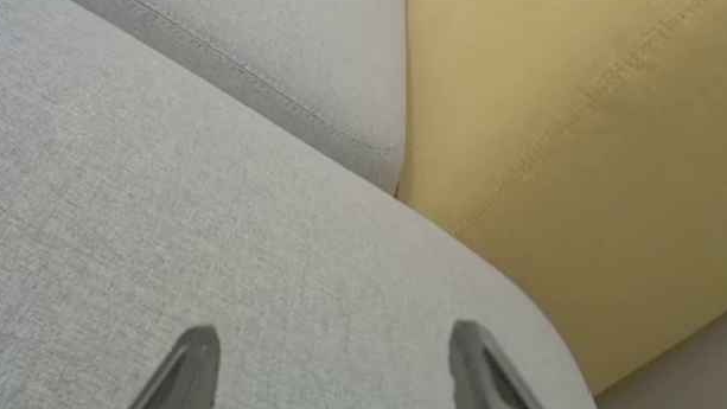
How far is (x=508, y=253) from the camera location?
560 millimetres

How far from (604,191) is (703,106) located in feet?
0.31

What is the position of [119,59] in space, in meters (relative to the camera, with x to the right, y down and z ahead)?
(-0.133, -0.078, 0.325)

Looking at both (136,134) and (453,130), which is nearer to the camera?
(136,134)

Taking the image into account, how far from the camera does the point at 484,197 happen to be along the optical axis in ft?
1.85

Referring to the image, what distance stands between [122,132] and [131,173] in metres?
0.03

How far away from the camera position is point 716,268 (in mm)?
561

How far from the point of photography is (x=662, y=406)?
24.30 inches

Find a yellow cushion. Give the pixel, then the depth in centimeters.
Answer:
[632,71], 49.6 centimeters

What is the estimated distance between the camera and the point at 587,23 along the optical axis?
54.5 cm

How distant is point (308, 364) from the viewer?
22.8 centimetres

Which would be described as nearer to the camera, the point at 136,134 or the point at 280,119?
the point at 136,134

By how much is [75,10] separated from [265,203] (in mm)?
169

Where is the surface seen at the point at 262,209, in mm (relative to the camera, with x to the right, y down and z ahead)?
(-50, 3, 291)

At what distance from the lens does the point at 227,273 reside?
0.24m

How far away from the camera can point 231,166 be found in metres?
0.30

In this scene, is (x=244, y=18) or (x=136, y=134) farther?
(x=244, y=18)

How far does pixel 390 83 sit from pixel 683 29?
0.30 m
